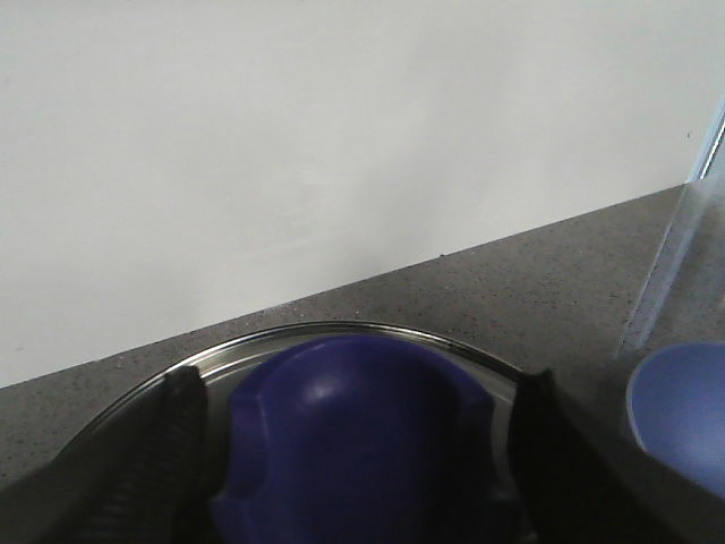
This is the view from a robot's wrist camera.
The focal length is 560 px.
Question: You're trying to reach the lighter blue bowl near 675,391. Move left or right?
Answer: right

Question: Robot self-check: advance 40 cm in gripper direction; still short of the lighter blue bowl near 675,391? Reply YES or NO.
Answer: NO

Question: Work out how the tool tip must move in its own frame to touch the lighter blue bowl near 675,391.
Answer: 18.5 cm right, then 12.1 cm down, then 17.9 cm forward

